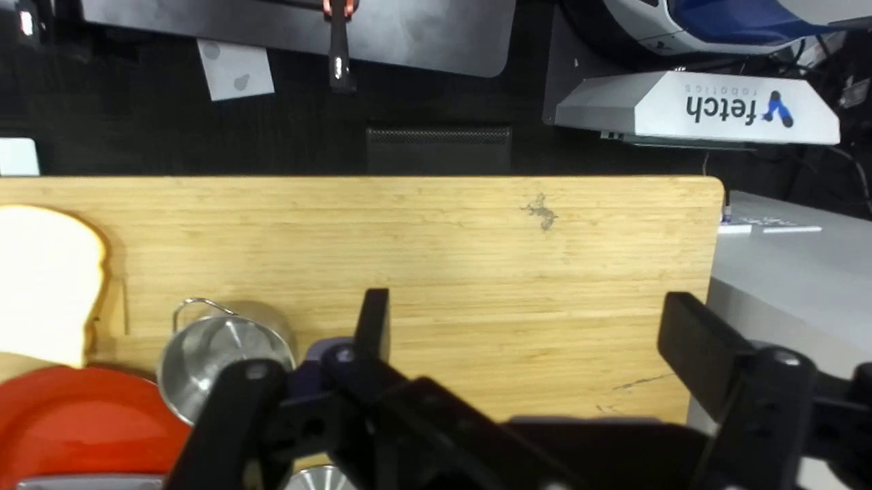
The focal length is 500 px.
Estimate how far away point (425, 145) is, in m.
0.764
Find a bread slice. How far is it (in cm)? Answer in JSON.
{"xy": [52, 249], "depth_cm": 44.2}
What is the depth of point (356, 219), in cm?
49.6
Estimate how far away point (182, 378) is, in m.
0.477
